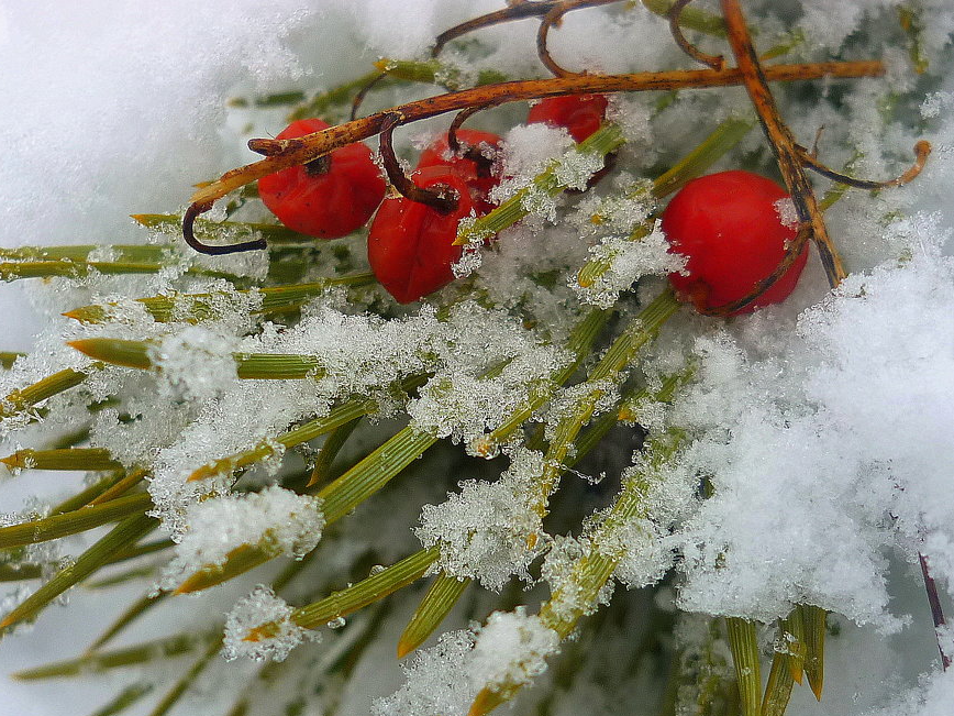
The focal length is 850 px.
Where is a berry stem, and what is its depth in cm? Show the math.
Position in the image: (484, 98)
Endpoints: (192, 196), (878, 61)
Size in the image = √((878 − 192)² + (196 − 61)²) = 699 px
Actual size ≈ 4.1 cm
Depth = focal length × actual size ÷ size in the image = 850 × 4.1 ÷ 699 = 5.0 cm
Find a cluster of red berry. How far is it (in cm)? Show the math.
Position in the image: (468, 174)
Endpoints: (257, 184), (801, 254)
Size in the image = √((801 − 257)² + (254 − 184)²) = 548 px
Actual size ≈ 3.5 cm
Depth = focal length × actual size ÷ size in the image = 850 × 3.5 ÷ 548 = 5.4 cm
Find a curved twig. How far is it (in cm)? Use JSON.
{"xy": [596, 1], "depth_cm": 5.4}
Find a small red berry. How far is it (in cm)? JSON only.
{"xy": [731, 240], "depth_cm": 5.2}
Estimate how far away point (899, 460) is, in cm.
5.0
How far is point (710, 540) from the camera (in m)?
0.051
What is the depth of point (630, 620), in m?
0.071
